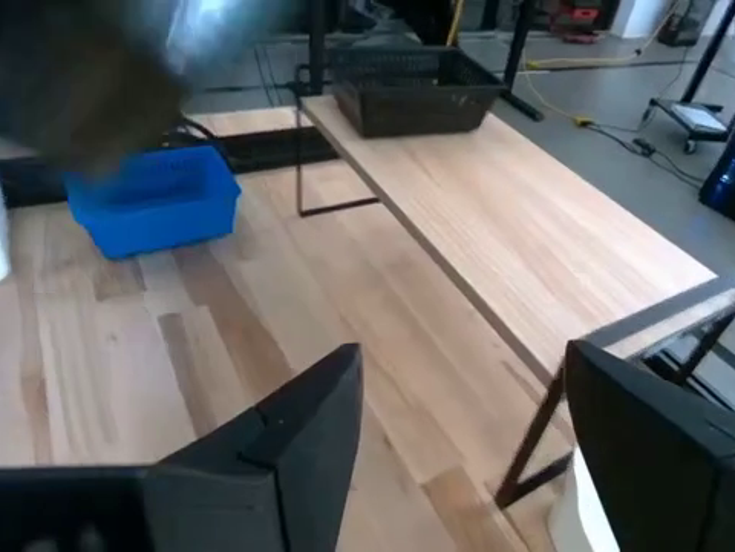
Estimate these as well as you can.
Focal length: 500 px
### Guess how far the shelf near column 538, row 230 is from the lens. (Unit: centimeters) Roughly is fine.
38

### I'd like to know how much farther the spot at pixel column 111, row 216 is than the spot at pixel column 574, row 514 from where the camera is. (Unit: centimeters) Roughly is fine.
20

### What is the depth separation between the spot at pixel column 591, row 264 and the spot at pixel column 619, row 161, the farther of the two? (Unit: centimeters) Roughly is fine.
246

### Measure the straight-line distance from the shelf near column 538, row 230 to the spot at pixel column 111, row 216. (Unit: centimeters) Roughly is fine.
40

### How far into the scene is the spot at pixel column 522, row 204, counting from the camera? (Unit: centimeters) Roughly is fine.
41

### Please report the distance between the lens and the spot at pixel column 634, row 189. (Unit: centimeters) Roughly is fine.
256

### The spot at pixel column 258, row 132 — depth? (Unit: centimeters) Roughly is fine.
75

